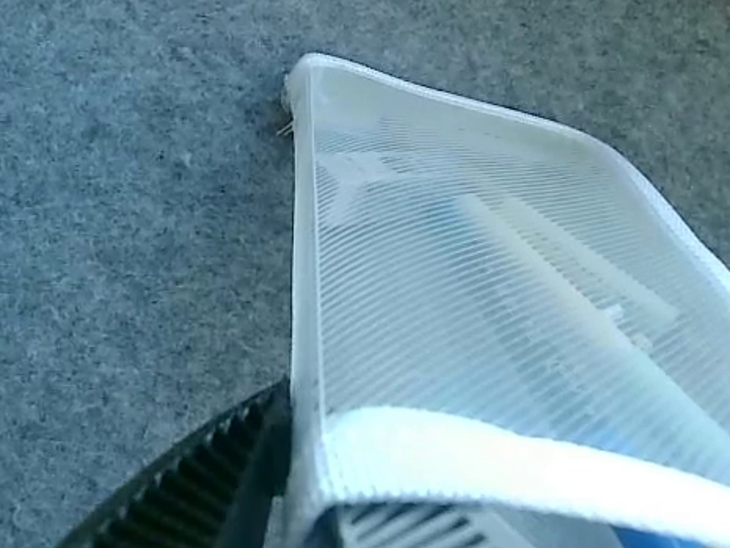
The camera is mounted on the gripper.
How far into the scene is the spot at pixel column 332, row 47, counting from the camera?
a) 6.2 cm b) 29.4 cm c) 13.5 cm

b

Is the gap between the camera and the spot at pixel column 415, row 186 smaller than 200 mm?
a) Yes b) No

b

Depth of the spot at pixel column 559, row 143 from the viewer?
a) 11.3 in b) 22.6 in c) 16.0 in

a

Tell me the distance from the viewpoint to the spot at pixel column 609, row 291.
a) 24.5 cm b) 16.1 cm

a

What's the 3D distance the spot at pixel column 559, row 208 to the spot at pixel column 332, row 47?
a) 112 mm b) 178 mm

a

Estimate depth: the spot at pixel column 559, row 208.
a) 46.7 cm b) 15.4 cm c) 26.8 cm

c

